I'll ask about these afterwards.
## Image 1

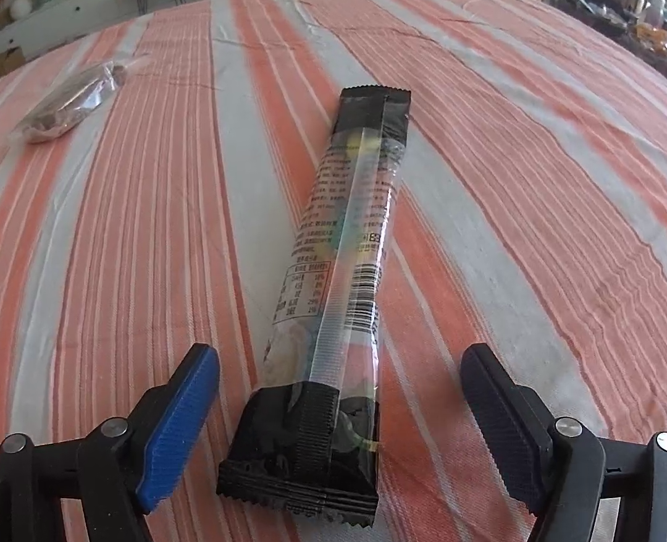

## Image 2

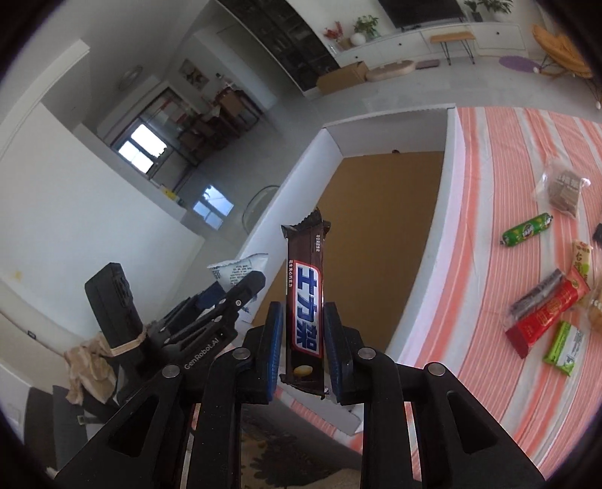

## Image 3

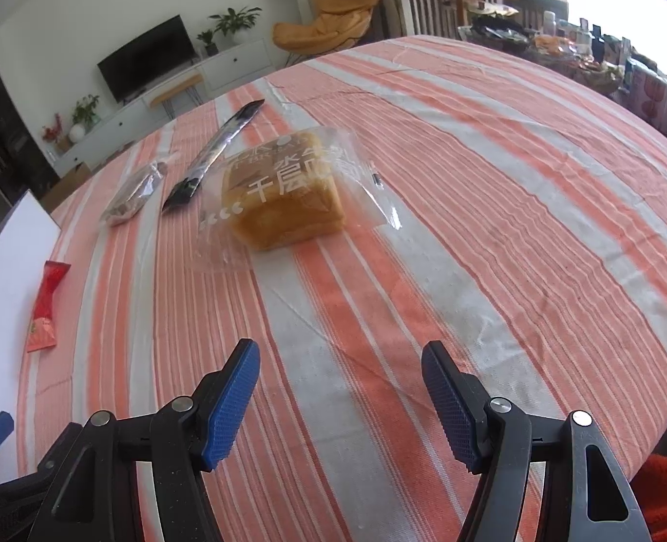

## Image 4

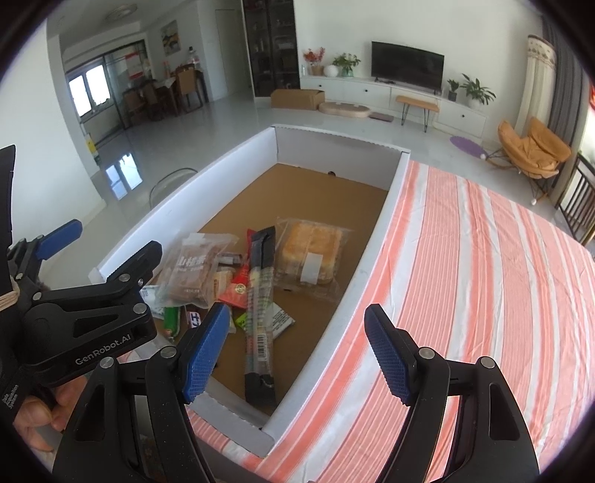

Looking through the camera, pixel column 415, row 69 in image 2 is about 165.6 centimetres away.
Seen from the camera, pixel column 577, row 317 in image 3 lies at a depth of 11.6 centimetres.
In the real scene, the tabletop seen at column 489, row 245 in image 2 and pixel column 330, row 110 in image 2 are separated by 243.7 centimetres, point to point.
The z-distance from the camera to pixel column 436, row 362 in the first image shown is 12.0 centimetres.
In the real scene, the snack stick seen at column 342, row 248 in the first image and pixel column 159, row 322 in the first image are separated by 7.2 centimetres, point to point.
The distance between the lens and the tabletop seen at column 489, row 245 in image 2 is 22.8 centimetres.
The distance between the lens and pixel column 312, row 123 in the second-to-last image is 29.4 centimetres.
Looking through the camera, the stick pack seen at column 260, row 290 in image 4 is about 26.5 centimetres away.
